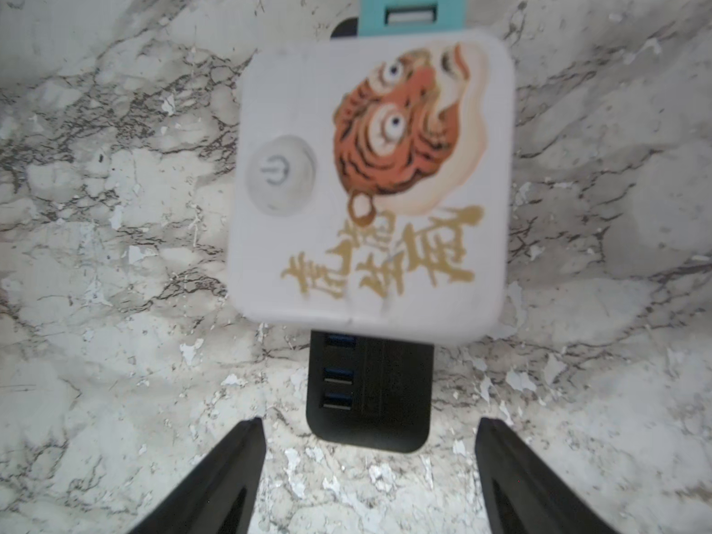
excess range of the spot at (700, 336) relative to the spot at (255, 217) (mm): 63
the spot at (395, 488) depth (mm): 145
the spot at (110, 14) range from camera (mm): 183
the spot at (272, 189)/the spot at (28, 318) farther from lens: spot at (28, 318)
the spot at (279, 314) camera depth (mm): 61
